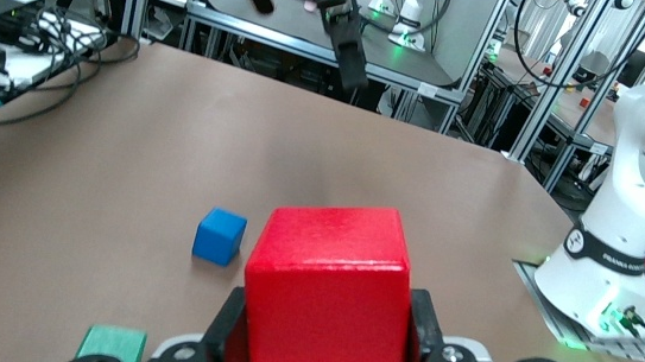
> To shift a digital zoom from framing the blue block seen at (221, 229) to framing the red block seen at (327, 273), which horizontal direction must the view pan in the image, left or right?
right
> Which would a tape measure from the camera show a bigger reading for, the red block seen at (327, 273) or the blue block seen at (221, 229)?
the blue block
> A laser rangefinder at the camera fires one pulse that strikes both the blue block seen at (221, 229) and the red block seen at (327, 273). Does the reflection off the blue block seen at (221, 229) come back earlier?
no
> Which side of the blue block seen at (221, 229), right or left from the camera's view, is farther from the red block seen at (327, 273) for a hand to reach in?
left
